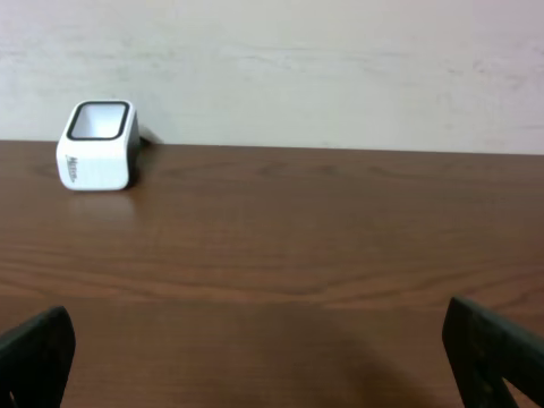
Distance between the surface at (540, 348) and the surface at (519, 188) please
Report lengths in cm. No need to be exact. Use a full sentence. distance from the surface at (540, 348) to the surface at (519, 188) is roughly 55 cm
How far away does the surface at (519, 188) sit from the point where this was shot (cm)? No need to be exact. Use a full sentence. In camera coordinates, the surface at (519, 188) has a depth of 53 cm.
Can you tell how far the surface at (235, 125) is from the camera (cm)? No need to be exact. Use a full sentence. Relative to the camera, the surface at (235, 125) sits at a depth of 60 cm.
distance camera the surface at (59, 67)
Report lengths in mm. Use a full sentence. The estimated depth of the surface at (59, 67) from the camera is 544 mm.
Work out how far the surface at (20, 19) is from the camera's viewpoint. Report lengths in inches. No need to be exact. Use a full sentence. The estimated depth of the surface at (20, 19) from the camera is 20 in.
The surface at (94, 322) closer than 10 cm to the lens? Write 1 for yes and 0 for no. 0
